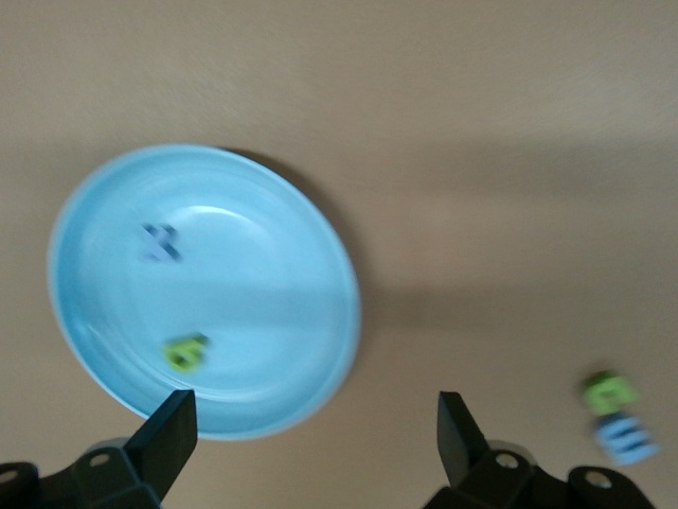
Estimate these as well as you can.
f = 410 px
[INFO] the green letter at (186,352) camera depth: 0.288 m
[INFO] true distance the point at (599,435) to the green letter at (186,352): 0.299 m
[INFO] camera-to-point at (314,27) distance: 0.232 m
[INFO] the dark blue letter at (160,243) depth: 0.266 m
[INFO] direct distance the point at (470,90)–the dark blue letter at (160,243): 0.213 m
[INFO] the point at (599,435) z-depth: 0.291 m
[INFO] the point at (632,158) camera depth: 0.238 m
